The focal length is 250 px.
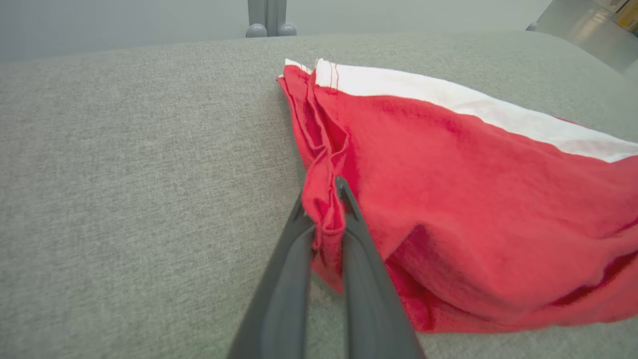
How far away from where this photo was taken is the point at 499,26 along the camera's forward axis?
74.0 centimetres

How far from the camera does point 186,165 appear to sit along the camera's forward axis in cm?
13.1

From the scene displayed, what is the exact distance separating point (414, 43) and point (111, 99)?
0.29 metres

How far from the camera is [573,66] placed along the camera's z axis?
32.9 cm

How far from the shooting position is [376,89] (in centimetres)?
17.7

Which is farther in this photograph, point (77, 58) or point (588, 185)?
point (77, 58)

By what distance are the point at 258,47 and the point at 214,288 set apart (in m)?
0.20

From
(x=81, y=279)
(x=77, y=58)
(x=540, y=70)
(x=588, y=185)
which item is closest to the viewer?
(x=81, y=279)

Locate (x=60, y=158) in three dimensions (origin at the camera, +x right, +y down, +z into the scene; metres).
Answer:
(-0.139, -0.007, 0.123)

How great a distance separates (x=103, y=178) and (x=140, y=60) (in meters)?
0.11

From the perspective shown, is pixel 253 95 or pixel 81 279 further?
pixel 253 95

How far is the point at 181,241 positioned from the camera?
0.358 feet

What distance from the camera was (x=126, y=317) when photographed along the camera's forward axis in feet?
0.30

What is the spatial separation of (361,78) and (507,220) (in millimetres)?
131

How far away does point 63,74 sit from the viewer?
163 mm

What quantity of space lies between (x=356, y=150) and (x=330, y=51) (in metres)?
0.14

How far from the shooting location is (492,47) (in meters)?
0.31

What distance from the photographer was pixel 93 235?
0.10 metres

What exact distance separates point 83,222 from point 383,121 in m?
0.17

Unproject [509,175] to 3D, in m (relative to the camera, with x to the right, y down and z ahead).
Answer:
(0.116, 0.002, 0.146)

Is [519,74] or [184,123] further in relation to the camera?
[519,74]

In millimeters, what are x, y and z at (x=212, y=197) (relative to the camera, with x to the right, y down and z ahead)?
(-55, 13, 123)

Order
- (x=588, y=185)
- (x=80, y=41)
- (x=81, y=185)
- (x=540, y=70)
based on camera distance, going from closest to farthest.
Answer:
(x=81, y=185)
(x=588, y=185)
(x=540, y=70)
(x=80, y=41)
